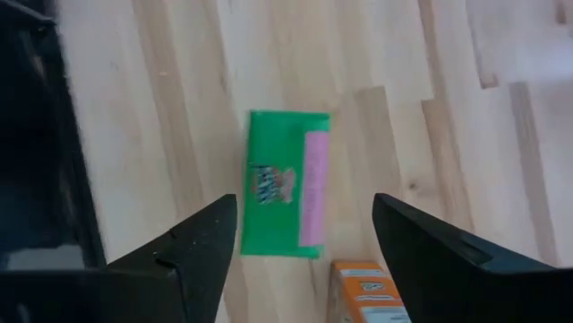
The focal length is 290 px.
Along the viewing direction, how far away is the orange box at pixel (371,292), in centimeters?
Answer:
20.9
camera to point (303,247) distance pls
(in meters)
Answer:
0.143
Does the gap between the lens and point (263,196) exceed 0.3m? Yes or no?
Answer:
no
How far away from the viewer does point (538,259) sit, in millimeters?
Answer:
269
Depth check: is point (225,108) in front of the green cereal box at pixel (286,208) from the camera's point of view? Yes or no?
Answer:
no
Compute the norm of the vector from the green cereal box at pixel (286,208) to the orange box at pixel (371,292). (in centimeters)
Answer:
11.6
